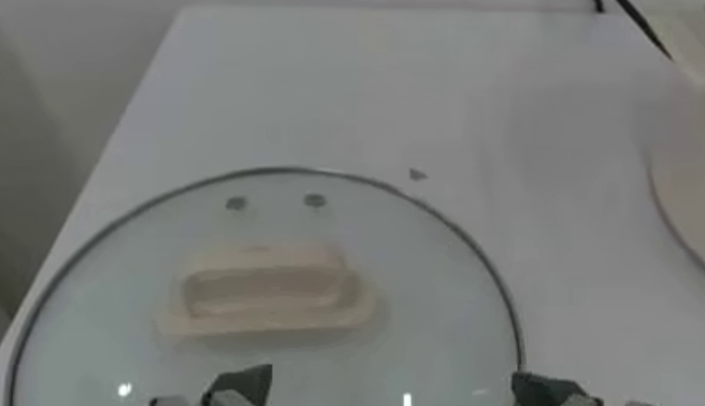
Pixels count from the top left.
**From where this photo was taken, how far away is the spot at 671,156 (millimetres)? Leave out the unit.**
408

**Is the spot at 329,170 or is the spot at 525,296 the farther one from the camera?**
spot at 329,170

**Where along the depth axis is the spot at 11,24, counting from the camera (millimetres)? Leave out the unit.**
657

